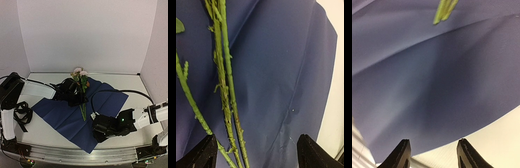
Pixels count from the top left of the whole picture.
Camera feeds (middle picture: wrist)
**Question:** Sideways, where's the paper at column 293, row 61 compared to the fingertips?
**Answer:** Right: 0.055m.

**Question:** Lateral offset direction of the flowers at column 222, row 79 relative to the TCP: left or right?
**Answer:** Left.

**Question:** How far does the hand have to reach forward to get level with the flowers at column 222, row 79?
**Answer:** About 0.052m.

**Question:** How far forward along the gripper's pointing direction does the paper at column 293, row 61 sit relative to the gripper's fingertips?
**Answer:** About 0.134m.

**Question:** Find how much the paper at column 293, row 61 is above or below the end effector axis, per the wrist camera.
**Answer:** Up: 0.016m.

